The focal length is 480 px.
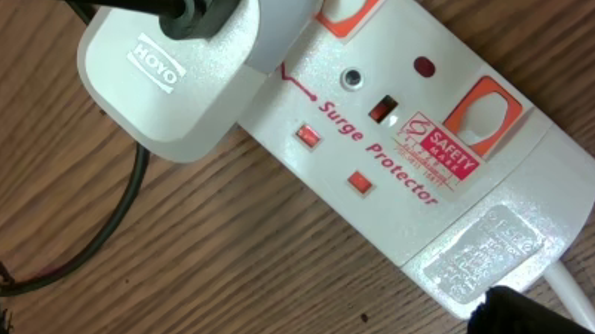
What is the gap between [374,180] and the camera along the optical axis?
15.6cm

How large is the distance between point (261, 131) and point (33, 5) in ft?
0.370

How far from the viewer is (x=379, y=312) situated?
19.9 centimetres

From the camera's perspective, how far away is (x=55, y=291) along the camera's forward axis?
0.725 ft

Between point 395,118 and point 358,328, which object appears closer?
point 395,118

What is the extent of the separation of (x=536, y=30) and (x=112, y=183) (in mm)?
170

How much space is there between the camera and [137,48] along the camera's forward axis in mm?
121

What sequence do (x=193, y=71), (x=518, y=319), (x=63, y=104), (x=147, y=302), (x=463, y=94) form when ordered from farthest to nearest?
(x=147, y=302) → (x=63, y=104) → (x=463, y=94) → (x=193, y=71) → (x=518, y=319)

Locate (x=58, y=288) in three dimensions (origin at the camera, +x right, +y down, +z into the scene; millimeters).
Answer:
(-113, 58, 220)

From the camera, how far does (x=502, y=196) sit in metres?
0.152

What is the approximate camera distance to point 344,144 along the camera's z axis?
0.155m

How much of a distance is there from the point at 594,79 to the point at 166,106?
0.137 m

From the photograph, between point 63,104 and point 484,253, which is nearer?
point 484,253

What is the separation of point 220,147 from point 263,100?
0.138 ft

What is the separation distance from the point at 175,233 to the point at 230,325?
4.7cm

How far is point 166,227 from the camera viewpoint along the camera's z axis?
0.203 meters

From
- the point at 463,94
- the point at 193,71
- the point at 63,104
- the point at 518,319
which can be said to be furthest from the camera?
the point at 63,104

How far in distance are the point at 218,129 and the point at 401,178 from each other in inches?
2.38

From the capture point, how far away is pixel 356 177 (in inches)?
6.20

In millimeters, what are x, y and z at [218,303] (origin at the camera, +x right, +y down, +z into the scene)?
(-34, 59, 210)

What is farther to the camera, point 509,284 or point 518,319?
point 509,284

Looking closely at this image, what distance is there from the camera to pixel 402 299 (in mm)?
196

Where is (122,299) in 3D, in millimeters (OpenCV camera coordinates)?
(-80, 60, 216)
